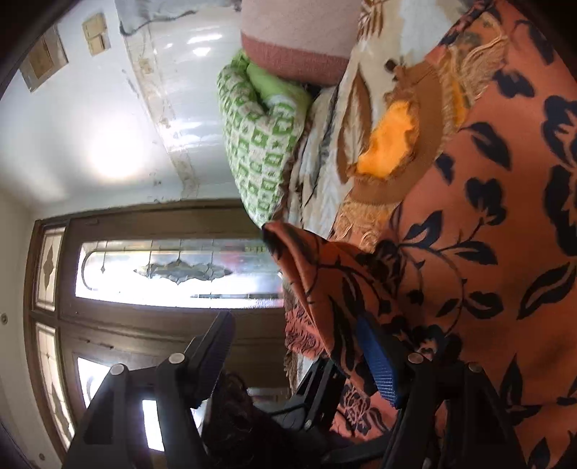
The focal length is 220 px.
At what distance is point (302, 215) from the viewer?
47.4cm

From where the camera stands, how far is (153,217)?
1.087 m

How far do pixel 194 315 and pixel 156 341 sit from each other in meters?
0.268

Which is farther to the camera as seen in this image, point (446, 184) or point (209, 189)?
point (209, 189)

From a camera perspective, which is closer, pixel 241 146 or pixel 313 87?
pixel 313 87

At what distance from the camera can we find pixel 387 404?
152 millimetres

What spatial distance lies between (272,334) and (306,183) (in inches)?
31.97

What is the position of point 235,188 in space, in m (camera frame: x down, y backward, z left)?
(-0.368, -1.178, 0.321)

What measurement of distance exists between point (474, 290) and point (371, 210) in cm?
13.3

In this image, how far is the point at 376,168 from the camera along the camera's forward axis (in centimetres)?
18.4

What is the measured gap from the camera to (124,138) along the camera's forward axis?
685 millimetres

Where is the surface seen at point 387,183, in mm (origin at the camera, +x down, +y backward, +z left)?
(-61, -173, -81)

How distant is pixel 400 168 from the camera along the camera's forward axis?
5.93 inches

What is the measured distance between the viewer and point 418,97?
4.31 inches

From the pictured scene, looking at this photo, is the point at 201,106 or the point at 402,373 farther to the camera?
the point at 201,106

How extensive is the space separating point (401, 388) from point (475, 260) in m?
0.072

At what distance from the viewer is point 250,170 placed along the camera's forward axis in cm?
49.9

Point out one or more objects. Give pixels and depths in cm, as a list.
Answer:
- brown-and-yellow cloth [390, 144]: 15.7 cm
- glazed wooden door [162, 271]: 103.2 cm
